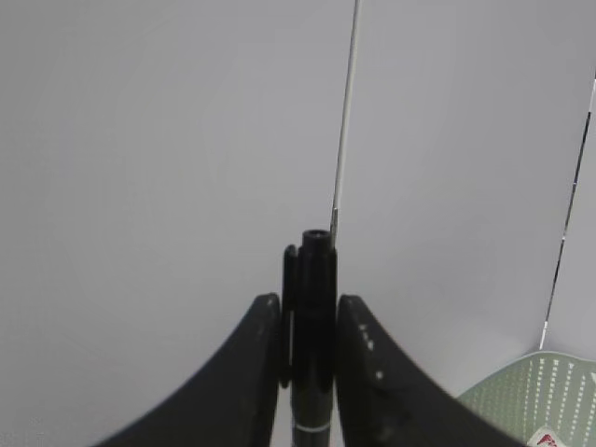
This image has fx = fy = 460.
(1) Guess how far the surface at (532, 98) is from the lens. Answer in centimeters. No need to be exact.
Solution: About 43 centimeters
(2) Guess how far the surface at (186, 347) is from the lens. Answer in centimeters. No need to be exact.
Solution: About 25 centimeters
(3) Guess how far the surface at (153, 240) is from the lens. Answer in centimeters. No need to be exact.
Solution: About 23 centimeters
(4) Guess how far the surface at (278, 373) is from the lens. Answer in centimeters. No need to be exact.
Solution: About 11 centimeters
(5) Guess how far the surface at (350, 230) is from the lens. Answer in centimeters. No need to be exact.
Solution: About 31 centimeters
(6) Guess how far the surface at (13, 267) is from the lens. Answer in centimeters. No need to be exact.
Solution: About 19 centimeters
